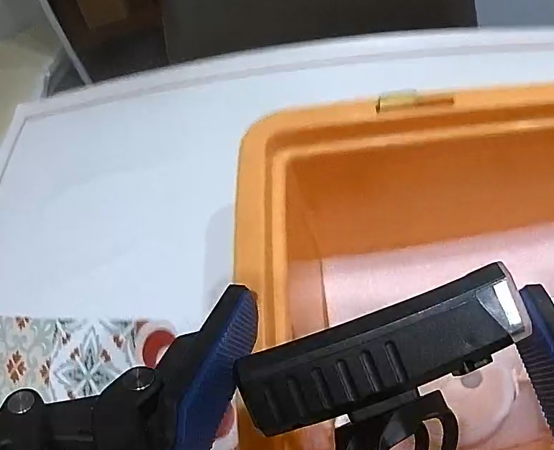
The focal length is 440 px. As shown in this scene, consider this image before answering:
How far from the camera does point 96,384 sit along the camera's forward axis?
0.328 meters

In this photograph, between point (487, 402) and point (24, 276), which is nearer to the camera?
point (487, 402)

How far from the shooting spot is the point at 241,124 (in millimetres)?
424

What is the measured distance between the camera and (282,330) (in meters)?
0.178

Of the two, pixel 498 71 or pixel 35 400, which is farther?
pixel 498 71

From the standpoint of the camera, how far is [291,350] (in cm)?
10.2

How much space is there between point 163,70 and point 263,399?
474mm

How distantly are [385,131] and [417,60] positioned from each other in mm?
256

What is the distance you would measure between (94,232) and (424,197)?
30.4 centimetres

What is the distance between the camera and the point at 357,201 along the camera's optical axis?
256 millimetres

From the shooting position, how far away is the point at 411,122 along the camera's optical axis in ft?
0.677

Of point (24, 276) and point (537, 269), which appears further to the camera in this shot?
point (24, 276)

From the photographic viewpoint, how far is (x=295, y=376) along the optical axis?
0.099 meters

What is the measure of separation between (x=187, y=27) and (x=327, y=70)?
189mm

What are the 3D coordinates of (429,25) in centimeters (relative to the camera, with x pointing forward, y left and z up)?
(47.7, -17.9, 24.4)

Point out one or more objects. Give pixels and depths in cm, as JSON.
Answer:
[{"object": "white desk", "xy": [116, 178], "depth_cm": 42.8}, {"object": "open orange plastic storage box", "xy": [260, 236], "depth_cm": 18.9}]

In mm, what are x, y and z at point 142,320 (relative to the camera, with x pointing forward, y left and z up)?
(346, 112, -78)

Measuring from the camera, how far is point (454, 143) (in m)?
0.211
